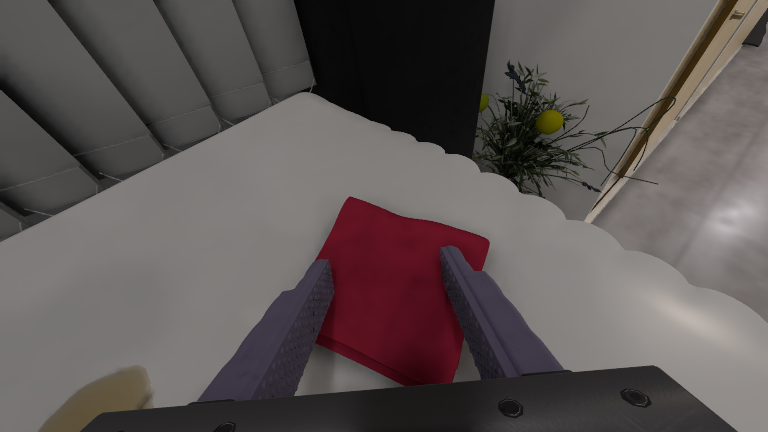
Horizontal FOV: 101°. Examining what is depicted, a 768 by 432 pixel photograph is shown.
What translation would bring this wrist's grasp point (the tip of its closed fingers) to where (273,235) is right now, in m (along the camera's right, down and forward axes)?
(-0.093, -0.019, 0.057)

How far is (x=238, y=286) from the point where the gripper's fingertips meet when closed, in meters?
0.11

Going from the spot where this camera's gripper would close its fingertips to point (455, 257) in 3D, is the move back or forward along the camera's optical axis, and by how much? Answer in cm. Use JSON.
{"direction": "back", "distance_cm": 2.7}

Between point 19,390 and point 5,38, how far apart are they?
0.988 feet

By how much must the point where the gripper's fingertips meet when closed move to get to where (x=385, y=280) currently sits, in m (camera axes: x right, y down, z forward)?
(0.000, 0.008, 0.008)

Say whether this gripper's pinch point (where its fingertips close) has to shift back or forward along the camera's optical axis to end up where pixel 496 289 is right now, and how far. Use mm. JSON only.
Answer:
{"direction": "back", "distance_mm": 70}

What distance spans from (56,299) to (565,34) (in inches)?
37.41

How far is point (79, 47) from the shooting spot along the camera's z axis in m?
0.31

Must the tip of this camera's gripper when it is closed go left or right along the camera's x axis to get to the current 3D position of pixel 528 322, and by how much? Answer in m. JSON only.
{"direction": "right", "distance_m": 0.088}

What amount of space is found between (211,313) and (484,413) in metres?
0.21

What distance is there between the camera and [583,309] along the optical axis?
0.20m

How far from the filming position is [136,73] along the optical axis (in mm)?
358

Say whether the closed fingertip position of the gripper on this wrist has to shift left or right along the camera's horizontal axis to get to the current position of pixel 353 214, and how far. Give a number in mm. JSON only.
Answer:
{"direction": "left", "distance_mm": 25}

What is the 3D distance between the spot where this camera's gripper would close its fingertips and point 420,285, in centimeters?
2.5

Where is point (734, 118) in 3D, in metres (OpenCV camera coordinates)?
(1.519, -0.423, 1.376)

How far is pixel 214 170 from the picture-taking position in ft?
1.07

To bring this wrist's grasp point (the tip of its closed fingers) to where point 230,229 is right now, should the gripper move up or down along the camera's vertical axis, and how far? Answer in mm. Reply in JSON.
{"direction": "up", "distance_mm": 24}

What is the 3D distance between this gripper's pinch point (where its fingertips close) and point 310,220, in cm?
9.5

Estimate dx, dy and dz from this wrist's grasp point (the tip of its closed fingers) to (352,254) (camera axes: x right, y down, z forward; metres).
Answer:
(-0.024, -0.008, 0.022)

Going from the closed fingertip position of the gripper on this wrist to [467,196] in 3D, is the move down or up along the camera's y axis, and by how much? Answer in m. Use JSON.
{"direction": "up", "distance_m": 0.052}
